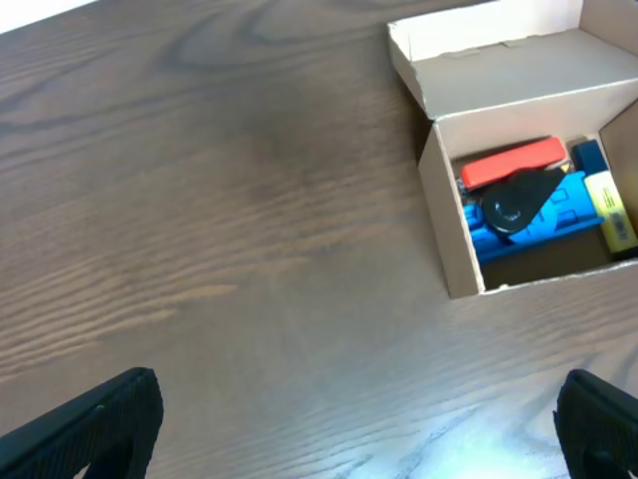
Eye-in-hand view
Is the box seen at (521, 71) beyond where the jaws end up after a 200 millimeters advance along their pointing direction? Return a boolean. true
what's the side-to-side gap from the fingers to the lid seen at (487, 55)
(in mm) Roughly is fine. 127 millimeters right
Is the box to the gripper's left or to its right? right
